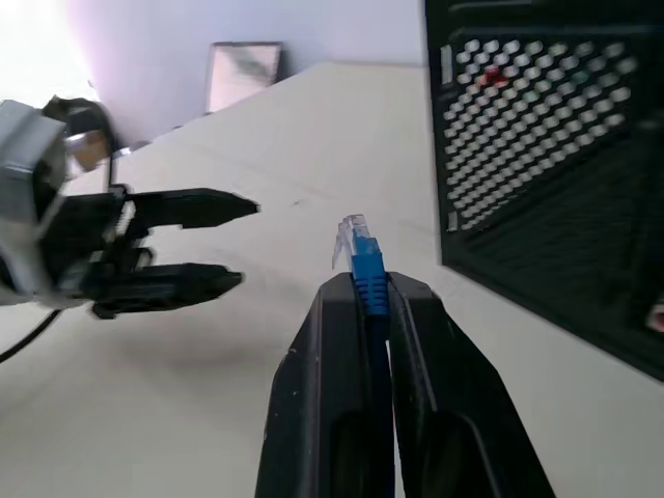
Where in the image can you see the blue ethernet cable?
[367,273]

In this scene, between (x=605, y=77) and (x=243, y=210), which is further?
(x=243, y=210)

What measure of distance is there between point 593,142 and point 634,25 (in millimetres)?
46

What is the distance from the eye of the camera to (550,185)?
0.202 meters

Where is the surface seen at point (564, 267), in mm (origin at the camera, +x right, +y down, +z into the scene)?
(129, 10, 220)

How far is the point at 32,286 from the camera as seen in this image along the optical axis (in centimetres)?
19.9

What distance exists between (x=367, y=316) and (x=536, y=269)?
0.193m

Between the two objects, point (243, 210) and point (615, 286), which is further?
point (243, 210)

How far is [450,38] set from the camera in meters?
0.204

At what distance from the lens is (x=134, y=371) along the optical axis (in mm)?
277

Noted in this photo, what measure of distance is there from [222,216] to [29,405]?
189 millimetres

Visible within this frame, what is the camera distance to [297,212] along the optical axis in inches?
15.69

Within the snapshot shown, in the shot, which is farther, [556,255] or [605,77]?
[556,255]

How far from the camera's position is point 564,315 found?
0.237 metres

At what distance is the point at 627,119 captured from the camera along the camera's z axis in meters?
0.159

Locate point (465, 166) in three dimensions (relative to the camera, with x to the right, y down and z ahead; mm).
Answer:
(82, -49, 241)

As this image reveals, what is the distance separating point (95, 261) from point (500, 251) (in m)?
0.233

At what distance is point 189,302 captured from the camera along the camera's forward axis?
21.9cm
